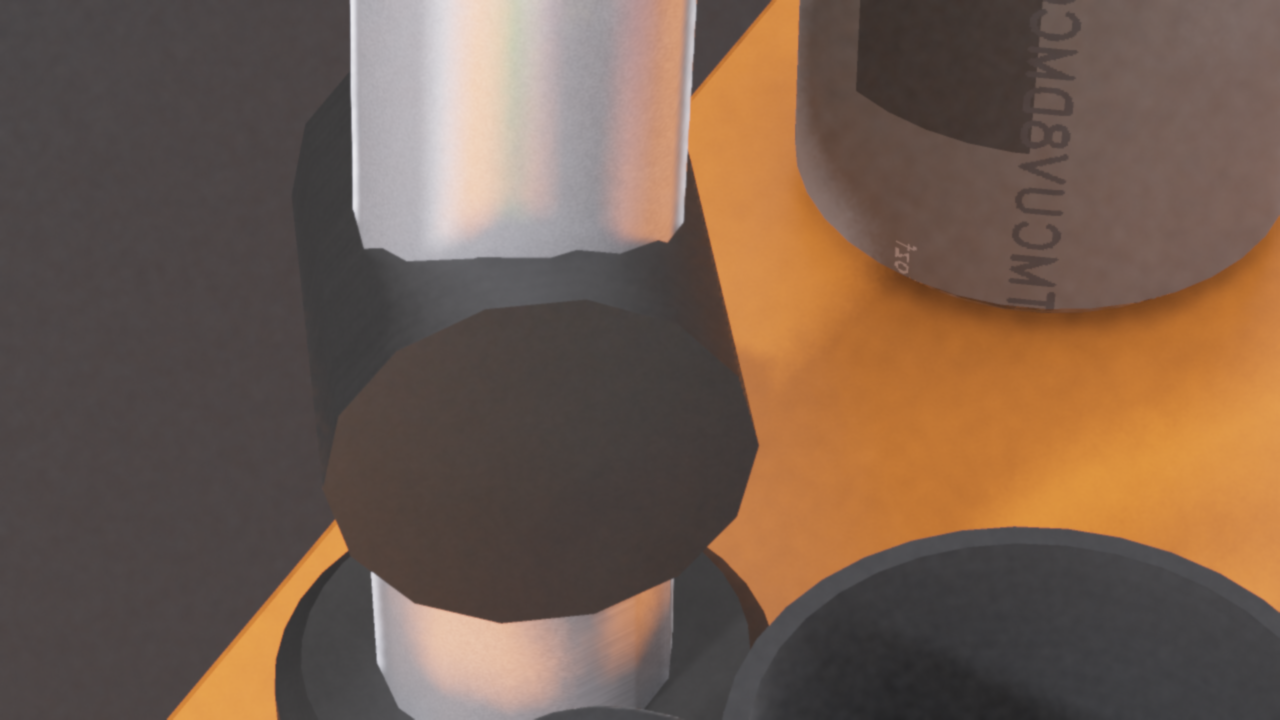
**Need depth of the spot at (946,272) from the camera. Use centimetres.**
62.3

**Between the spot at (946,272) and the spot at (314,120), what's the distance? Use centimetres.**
16.3

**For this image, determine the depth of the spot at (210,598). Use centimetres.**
96.1

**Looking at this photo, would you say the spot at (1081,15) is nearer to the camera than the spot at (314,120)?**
No

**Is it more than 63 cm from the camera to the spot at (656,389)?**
No

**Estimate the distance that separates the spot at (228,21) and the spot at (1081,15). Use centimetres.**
33.6

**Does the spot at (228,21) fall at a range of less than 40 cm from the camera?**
No

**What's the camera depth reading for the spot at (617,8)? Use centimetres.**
42.9

